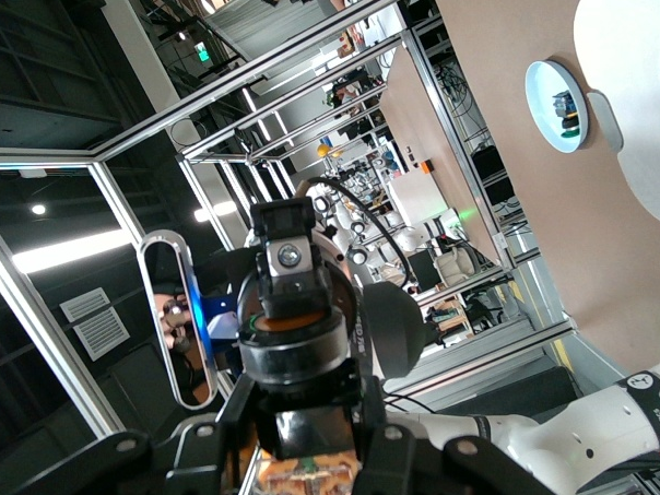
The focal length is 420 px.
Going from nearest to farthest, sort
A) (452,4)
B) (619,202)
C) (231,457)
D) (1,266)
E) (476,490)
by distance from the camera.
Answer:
(476,490)
(231,457)
(619,202)
(1,266)
(452,4)

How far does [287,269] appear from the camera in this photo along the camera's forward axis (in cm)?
16.3

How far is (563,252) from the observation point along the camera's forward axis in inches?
45.35

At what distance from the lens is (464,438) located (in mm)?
110

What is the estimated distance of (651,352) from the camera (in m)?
0.896

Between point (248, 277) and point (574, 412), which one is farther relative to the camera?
point (574, 412)

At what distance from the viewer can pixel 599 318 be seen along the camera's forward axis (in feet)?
3.642

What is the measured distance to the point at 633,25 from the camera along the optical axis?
0.315m

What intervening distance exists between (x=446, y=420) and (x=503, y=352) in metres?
0.773

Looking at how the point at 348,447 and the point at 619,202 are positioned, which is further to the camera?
the point at 619,202

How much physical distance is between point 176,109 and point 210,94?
4.80 inches

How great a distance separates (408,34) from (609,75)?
72.75 inches

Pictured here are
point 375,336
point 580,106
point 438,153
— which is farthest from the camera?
point 438,153

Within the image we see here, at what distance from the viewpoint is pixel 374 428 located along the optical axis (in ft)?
0.394

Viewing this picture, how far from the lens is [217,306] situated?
0.306 metres

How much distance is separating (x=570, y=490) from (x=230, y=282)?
0.667 m

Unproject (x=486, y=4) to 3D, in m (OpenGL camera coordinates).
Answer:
(0.346, 0.536, -0.915)

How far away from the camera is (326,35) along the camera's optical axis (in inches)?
51.86

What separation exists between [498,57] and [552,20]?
0.950 feet

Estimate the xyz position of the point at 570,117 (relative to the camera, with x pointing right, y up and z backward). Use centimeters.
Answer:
(43.9, 23.7, -75.3)

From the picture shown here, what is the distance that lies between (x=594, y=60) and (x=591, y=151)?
18.23 inches

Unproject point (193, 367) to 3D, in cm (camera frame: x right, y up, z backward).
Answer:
(-9.2, -8.1, -28.7)

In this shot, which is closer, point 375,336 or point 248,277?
point 248,277
